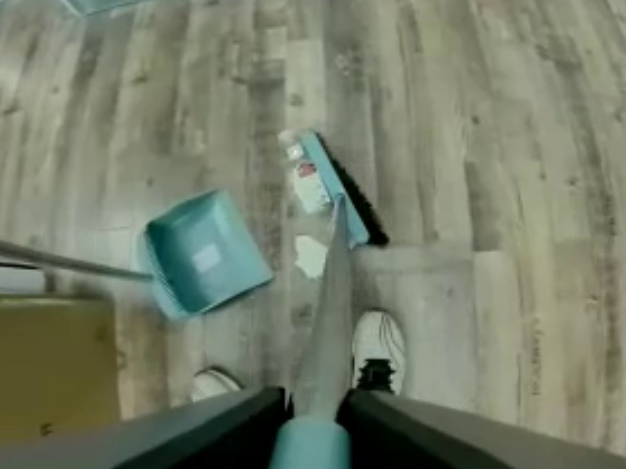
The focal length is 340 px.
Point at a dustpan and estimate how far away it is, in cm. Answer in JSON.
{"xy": [200, 250], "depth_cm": 71.4}
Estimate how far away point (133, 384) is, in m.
0.707
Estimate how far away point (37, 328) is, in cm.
50.1
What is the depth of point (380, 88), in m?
0.754
